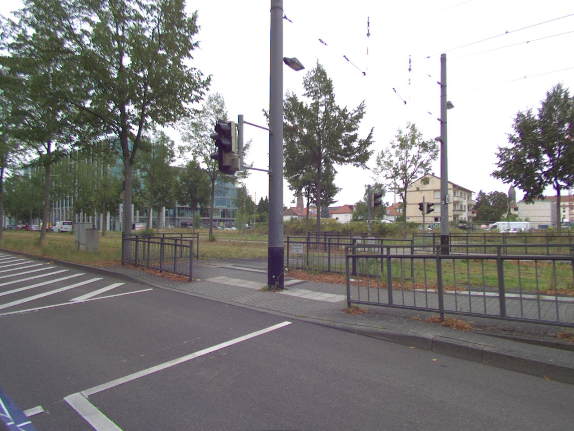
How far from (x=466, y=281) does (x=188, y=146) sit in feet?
70.4

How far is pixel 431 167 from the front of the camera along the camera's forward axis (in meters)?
29.1

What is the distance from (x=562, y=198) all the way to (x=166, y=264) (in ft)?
80.3

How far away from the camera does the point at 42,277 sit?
30.4 ft

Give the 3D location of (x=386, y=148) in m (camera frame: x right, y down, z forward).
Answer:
(8.38, -5.51, 30.49)

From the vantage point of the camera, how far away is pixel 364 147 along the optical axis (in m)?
20.0

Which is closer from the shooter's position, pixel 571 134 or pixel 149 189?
pixel 571 134

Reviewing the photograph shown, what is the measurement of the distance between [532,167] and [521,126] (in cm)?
270

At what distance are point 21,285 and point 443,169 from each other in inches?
610

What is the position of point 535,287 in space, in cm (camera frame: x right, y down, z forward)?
(438, 124, 644)

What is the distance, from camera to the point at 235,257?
1359 centimetres

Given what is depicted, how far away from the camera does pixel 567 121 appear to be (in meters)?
21.9

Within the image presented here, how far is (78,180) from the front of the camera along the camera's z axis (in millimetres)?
48029

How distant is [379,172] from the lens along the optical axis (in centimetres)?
3086

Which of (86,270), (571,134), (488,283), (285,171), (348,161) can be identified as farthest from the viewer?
(571,134)

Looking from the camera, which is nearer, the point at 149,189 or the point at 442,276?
the point at 442,276

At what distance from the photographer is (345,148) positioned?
60.0 ft

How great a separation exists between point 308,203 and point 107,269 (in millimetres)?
27447

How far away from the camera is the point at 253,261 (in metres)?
12.2

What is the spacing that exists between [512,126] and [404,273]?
20.1 metres

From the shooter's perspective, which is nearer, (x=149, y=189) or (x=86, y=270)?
(x=86, y=270)

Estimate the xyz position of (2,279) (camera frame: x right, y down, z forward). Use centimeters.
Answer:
(-732, 159, 903)

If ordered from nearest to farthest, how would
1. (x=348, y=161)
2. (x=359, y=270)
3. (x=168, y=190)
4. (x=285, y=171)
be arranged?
(x=285, y=171) → (x=359, y=270) → (x=348, y=161) → (x=168, y=190)
